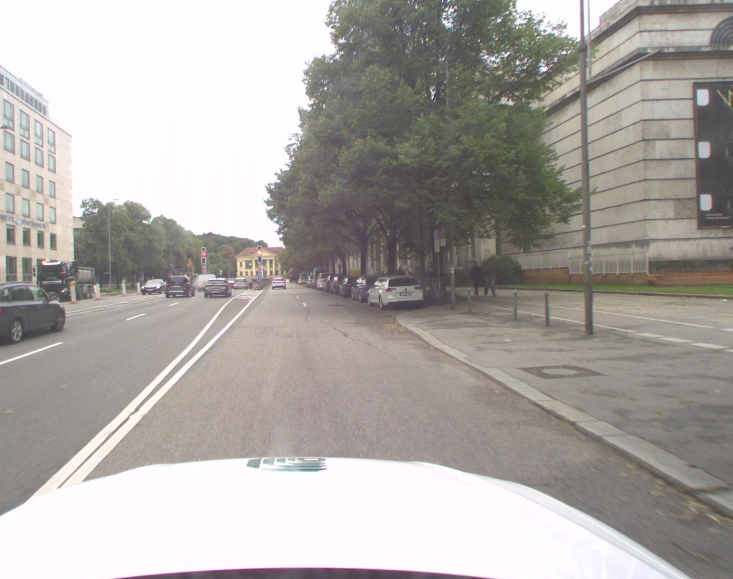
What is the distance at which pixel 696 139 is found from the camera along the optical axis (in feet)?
98.5

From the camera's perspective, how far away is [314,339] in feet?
37.4

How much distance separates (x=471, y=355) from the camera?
8.98 metres

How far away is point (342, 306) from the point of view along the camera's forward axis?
76.8ft

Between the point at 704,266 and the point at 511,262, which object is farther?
the point at 511,262

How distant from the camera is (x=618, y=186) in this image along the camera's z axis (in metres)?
31.9

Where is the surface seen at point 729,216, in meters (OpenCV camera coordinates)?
(19.17, -3.99, 30.33)

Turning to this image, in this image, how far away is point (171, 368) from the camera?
297 inches

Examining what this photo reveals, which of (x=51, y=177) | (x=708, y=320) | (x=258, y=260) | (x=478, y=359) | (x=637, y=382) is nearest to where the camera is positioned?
(x=637, y=382)

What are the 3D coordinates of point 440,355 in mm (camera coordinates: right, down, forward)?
(1227, 1179, 9234)

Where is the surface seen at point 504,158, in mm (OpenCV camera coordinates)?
(4632, -4573, 18076)

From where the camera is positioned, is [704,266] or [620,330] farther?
[704,266]

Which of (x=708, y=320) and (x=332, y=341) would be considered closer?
(x=332, y=341)

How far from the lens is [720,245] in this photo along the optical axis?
99.2 feet

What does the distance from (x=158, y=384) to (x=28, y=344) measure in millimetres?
6118

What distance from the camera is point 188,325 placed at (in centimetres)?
1446

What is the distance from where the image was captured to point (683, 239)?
98.0 feet

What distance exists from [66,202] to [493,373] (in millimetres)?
61811

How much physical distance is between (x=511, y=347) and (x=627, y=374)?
261cm

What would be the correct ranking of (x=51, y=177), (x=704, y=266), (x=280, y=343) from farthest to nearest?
(x=51, y=177)
(x=704, y=266)
(x=280, y=343)

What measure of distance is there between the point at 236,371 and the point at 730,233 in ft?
104

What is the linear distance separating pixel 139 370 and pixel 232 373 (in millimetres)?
1553

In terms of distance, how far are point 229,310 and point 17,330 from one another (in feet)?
34.2
